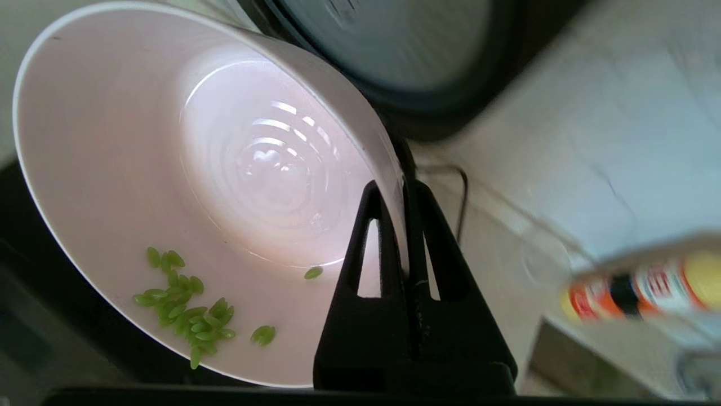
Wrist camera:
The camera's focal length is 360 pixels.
Q1. In this picture, how far from the camera is the pale-pink bowl at (x=112, y=141) (centimetres)? Number only.
A1. 13.3

Q2. Depth reading at point (x=84, y=98) (centimetres)? Number only.
A2. 11.6

Q3. what's the gap in depth from point (x=272, y=366) to point (x=200, y=227)
In centimetres, please. Number only.
A3. 2.8

Q4. Give me the range from the camera to point (x=330, y=273). In centimetres, please. Number only.
A4. 16.2

